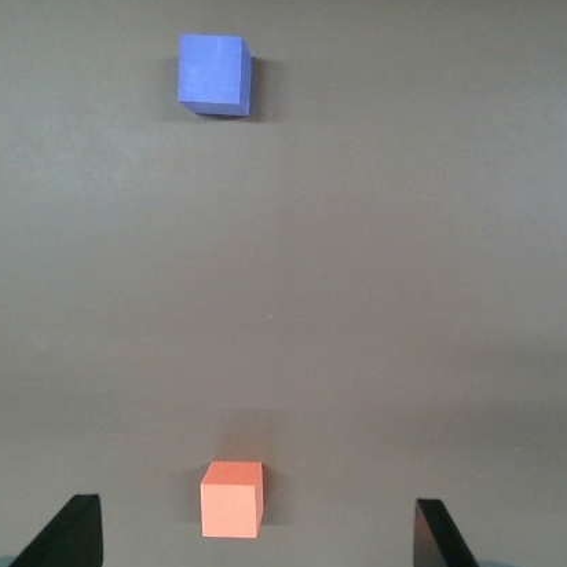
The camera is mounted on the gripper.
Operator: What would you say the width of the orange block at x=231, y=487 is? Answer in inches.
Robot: 3 inches.
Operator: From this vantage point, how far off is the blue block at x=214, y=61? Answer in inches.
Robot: 19 inches.
